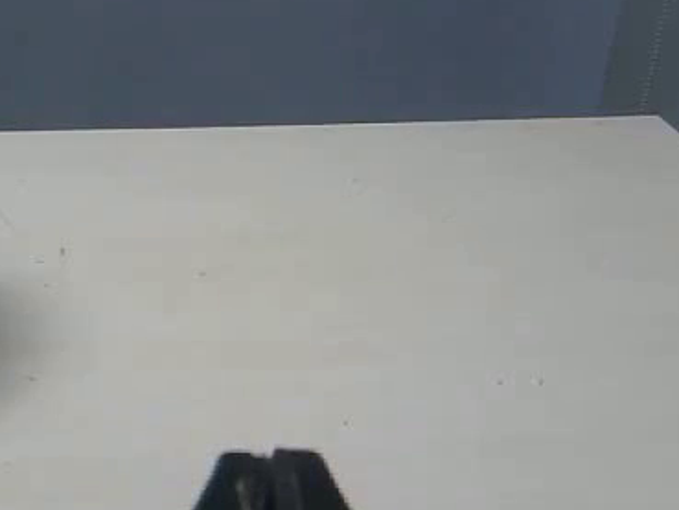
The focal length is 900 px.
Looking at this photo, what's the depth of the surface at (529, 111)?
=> 103.3 centimetres
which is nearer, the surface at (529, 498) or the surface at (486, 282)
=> the surface at (529, 498)
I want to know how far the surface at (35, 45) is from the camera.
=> 86.2 centimetres
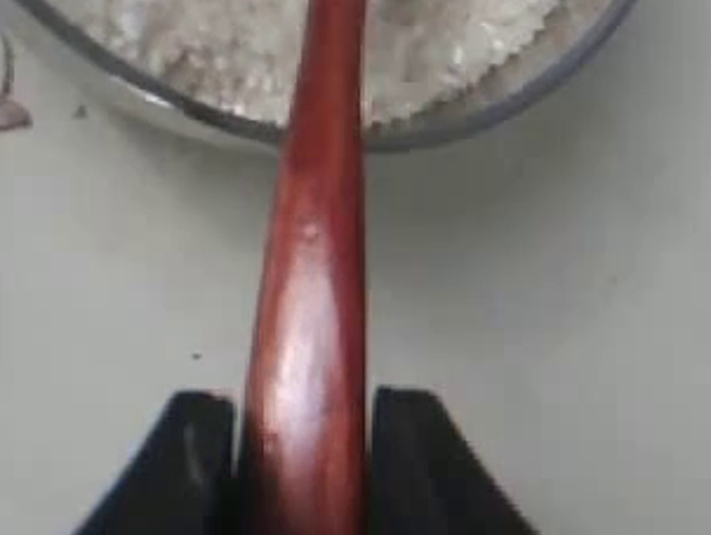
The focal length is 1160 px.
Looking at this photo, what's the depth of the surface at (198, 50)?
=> 16.4 centimetres
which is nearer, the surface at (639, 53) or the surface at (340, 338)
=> the surface at (340, 338)
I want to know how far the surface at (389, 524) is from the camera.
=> 9.9 centimetres
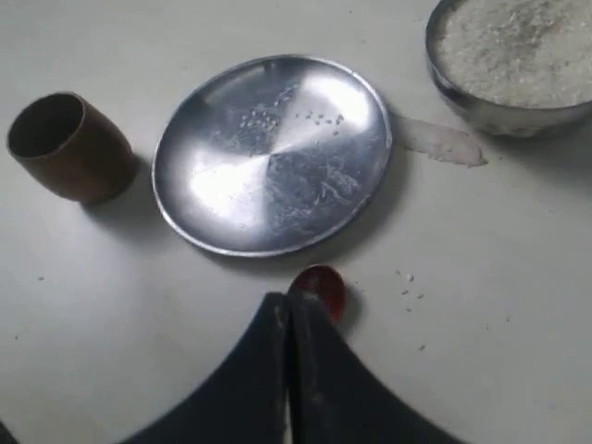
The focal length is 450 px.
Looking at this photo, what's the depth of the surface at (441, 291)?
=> 30.1 centimetres
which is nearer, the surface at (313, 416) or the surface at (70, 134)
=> the surface at (313, 416)
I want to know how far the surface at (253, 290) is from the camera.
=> 32.8 centimetres
